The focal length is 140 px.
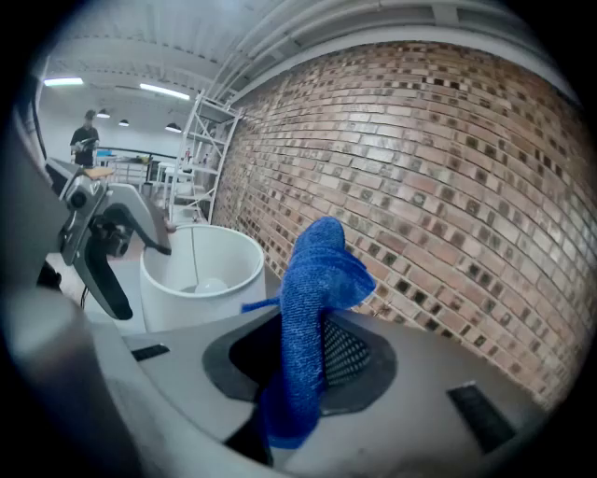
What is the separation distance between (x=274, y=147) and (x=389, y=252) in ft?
3.44

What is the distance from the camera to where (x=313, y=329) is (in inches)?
3.19

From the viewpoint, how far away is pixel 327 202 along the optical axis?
0.68 meters

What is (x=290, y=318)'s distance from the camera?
0.279ft

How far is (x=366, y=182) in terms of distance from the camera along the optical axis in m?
0.55

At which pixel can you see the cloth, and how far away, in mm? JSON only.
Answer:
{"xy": [312, 299], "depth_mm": 89}

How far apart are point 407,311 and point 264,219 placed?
3.290ft

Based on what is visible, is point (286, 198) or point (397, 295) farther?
point (286, 198)

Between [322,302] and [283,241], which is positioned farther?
[283,241]

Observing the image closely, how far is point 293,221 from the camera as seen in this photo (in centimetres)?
83.0

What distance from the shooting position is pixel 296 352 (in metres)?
0.08

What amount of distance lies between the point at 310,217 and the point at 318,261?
65.7cm

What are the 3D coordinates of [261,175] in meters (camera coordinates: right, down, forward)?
(-0.317, -0.498, 1.081)

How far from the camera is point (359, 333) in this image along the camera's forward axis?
5.8 cm

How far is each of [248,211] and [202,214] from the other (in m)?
1.67

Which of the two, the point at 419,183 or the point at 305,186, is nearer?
the point at 419,183

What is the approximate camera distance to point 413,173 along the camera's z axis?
41.6cm

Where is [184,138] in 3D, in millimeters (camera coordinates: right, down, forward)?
(-1451, -1212, 1239)

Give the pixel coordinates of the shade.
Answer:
(201, 270)
